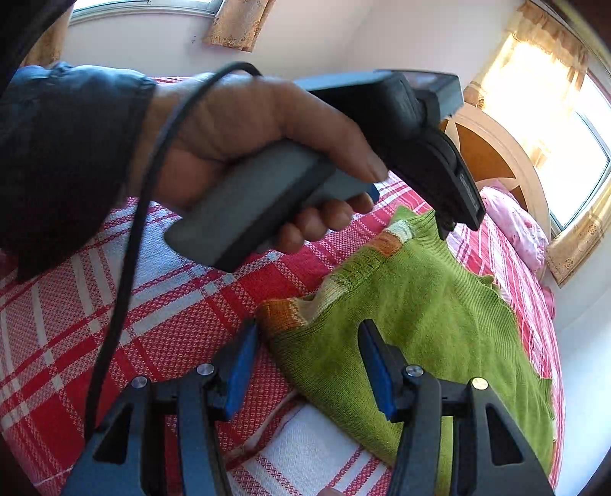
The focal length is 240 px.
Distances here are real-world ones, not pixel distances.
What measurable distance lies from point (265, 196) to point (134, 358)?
9.5cm

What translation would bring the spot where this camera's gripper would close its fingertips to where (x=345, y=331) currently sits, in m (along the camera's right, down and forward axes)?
(0.022, 0.004, 0.004)

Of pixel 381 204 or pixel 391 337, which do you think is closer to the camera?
pixel 391 337

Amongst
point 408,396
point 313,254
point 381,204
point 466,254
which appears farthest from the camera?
point 466,254

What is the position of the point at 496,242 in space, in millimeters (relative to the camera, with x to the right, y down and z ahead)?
(619, -69, 584)

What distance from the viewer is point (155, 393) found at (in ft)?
0.201

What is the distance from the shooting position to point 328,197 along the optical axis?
5.01 inches

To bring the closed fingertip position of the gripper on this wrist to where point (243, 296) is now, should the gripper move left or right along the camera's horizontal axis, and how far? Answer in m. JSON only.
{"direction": "left", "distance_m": 0.037}

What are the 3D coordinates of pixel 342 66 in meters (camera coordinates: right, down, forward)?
(0.312, -1.722, 1.506)

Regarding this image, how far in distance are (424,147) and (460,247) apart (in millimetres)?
311

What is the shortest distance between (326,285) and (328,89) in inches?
4.31

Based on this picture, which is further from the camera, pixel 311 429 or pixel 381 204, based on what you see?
pixel 381 204

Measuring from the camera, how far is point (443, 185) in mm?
126

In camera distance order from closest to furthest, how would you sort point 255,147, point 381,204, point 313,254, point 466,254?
point 255,147 < point 313,254 < point 381,204 < point 466,254

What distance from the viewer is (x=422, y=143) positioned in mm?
103

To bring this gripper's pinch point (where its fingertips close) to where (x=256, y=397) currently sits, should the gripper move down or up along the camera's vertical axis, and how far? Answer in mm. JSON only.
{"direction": "down", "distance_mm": 27}

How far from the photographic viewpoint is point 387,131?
0.301 feet

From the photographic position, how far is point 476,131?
108.2cm

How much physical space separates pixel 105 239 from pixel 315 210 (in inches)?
5.26

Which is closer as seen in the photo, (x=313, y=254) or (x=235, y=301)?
(x=235, y=301)

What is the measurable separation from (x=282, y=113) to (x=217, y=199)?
43 millimetres

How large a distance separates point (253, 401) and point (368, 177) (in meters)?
0.120

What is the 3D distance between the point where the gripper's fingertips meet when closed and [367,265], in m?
0.069

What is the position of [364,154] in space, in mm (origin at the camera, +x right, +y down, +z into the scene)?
(26, -49, 97)

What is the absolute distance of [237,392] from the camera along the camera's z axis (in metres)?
0.074

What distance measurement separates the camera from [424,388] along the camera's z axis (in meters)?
0.063

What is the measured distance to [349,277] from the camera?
15.6 centimetres
